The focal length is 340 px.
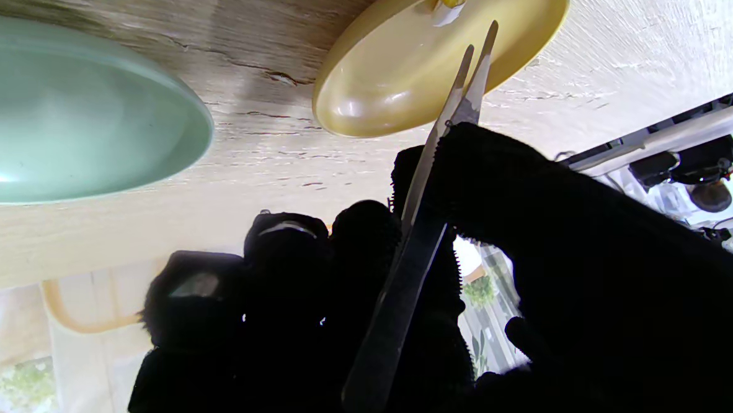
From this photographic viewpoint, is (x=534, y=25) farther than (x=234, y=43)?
Yes

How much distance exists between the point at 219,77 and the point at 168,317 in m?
0.089

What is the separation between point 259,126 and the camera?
0.170m

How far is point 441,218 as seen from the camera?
8.8 centimetres

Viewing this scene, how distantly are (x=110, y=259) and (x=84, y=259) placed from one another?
3.1 centimetres

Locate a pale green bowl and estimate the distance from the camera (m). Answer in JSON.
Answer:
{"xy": [74, 115], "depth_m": 0.111}

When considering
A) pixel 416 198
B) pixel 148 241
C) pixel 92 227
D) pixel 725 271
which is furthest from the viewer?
pixel 148 241

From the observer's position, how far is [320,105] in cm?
12.6

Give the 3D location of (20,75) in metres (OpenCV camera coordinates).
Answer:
(-0.097, -0.037, 0.089)

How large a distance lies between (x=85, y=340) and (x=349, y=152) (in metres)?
0.384

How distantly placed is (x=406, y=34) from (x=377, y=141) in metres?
0.117

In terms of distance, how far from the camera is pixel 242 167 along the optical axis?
21.4 centimetres

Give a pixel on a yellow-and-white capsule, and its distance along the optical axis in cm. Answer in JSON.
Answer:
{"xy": [449, 4], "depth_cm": 11.8}

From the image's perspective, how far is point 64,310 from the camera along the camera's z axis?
1.223ft

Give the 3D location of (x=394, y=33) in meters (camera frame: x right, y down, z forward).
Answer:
(0.010, -0.065, 0.127)

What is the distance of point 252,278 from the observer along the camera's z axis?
3.26 inches

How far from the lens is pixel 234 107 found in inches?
5.76

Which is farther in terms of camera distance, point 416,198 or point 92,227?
point 92,227

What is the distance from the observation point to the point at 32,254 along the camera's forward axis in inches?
9.82
